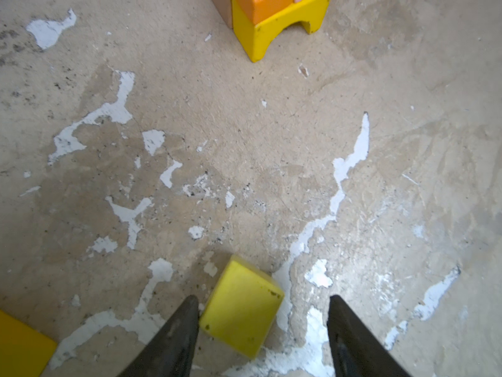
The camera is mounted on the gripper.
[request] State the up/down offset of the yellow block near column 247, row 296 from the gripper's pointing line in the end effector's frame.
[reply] 0.004 m up
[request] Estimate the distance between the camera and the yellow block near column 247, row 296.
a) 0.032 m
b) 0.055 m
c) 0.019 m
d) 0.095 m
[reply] d
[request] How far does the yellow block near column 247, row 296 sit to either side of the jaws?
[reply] 0.007 m left
